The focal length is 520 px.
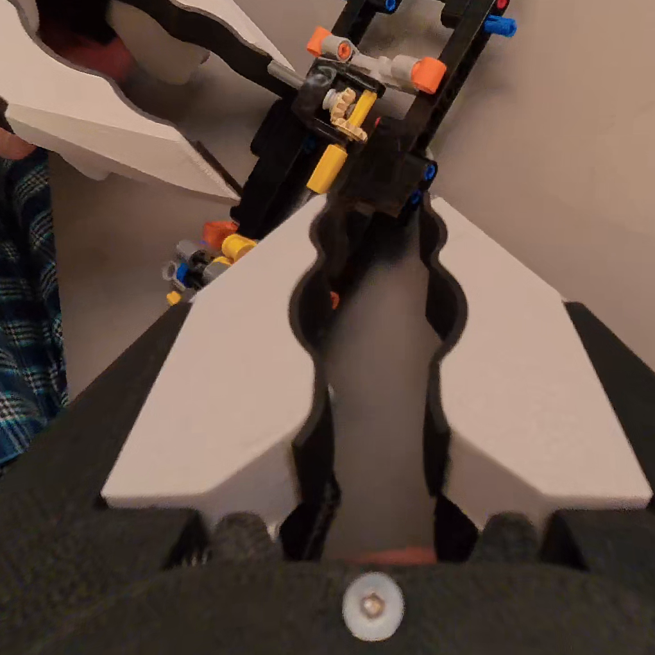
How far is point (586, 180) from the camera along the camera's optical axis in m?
0.14

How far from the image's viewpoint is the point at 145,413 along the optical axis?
7.9 centimetres

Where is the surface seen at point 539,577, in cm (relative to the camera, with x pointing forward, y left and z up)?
(5.4, -2.2, -2.4)

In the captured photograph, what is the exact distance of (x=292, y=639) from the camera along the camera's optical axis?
53mm

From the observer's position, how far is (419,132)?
0.14 meters

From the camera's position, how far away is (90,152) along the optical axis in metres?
0.15

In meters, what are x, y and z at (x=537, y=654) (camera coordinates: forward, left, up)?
(0.050, -0.019, -0.028)

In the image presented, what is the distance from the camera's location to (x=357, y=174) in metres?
0.15

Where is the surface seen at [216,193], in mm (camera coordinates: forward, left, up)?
(159, 33, 43)

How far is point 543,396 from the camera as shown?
7.6 centimetres

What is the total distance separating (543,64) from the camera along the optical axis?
0.483 ft

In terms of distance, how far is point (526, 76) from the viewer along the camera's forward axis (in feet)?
0.49

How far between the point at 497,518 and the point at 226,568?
0.03 m
